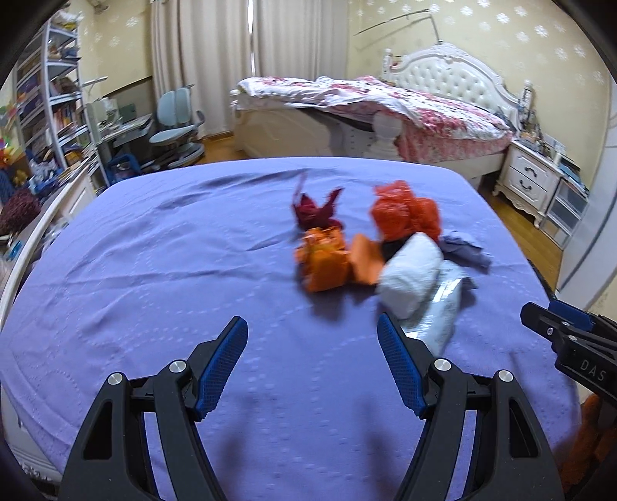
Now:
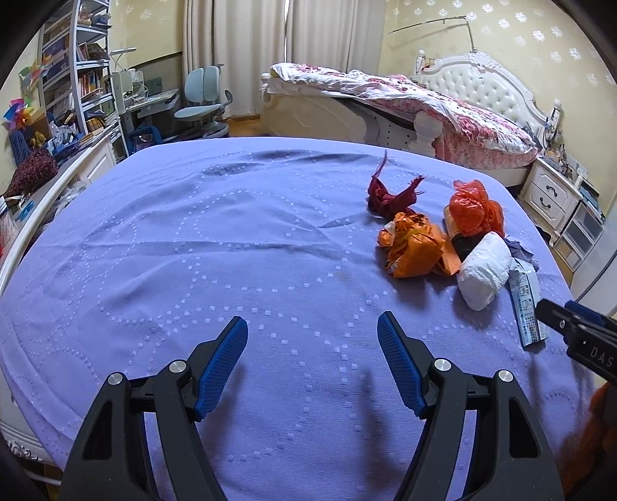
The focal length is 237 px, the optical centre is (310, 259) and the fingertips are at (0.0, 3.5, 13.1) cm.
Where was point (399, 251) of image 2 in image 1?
[310, 267]
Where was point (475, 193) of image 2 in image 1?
[397, 195]
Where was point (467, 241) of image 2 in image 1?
[392, 246]
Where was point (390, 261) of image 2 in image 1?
[304, 276]
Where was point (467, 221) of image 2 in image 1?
[388, 225]
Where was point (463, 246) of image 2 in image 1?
[389, 251]
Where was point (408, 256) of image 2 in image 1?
[315, 271]
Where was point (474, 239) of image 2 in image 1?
[399, 243]
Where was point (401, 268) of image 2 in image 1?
[313, 282]
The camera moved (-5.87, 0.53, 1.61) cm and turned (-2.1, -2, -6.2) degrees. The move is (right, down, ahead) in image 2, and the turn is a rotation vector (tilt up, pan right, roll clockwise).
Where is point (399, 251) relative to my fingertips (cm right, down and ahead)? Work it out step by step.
Match in image 1: (310, 267)
Lens distortion: small
Without the rotation = (310, 267) rotated by (2.1, 2, 6.2) degrees = (318, 259)
Disparity in x = 318 − 399 = -81 px
Pixels from centre = 318 − 310 = 8 px
Depth = (focal length × move right − pixels from centre × move ahead) ÷ disparity = (237 × (-5.87) − 8 × 1.61) ÷ (-81) = (-1391.19 − 12.88) ÷ (-81) = -1404.07 ÷ (-81) = 17.3 cm
Right of the camera ≈ 6.9 cm
Down from the camera ≈ -0.6 cm
From the fingertips = (right, down, depth) − fingertips = (6.9, -0.6, 17.3) − (0.0, 3.5, 13.1) = (6.9, -4.1, 4.2) cm
If I closed now, would that point be between the fingertips? no
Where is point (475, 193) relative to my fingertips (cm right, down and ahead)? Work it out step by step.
Match in image 1: (397, 195)
Lens distortion: too large to triangulate
Estimated depth ≈ 16.3 cm
Right of the camera ≈ 14.4 cm
Down from the camera ≈ -5.7 cm
From the fingertips = (right, down, depth) − fingertips = (14.4, -5.7, 16.3) − (0.0, 3.5, 13.1) = (14.4, -9.2, 3.2) cm
If I closed now, would that point be between the fingertips? no
